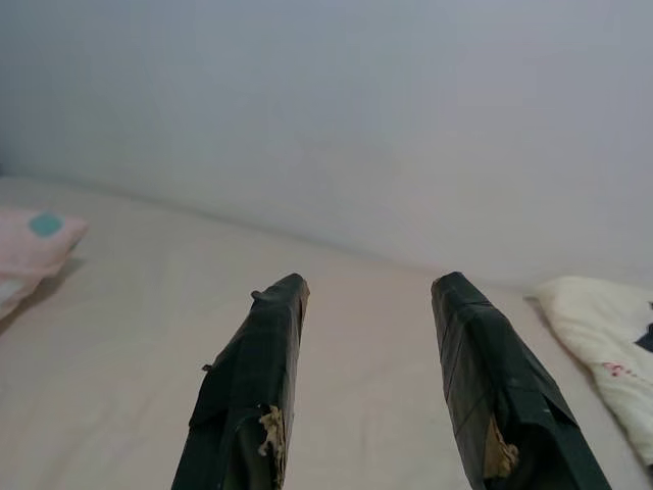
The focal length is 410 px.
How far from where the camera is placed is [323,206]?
0.886 meters

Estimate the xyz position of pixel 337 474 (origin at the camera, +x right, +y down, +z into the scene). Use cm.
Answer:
(1.1, 26.3, 46.2)

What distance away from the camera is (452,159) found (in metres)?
0.818

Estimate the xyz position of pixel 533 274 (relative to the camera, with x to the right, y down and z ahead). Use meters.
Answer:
(0.440, 0.075, 0.885)

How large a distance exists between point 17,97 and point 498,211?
3.389ft

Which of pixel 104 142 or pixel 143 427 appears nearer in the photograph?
pixel 143 427

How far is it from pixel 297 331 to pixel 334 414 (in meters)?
0.489

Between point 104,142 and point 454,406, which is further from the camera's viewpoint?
point 104,142

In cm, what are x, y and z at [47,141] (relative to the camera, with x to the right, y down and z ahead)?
(-61.4, -21.4, 90.9)

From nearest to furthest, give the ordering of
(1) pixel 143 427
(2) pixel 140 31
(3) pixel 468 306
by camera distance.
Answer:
(3) pixel 468 306 < (1) pixel 143 427 < (2) pixel 140 31

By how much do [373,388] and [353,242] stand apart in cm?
38.6

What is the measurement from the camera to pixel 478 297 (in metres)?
0.088

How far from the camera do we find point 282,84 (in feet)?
2.685

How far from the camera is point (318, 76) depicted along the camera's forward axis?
809 millimetres

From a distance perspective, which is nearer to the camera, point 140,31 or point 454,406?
point 454,406

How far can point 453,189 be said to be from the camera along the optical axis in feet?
2.742

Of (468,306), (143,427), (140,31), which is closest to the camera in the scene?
(468,306)

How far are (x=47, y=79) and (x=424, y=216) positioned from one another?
83.4 centimetres

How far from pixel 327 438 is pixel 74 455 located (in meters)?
0.271

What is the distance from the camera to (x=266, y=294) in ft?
0.291

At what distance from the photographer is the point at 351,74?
0.803 m

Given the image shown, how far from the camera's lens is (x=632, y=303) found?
2.601 ft

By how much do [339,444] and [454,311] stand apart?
1.545 ft
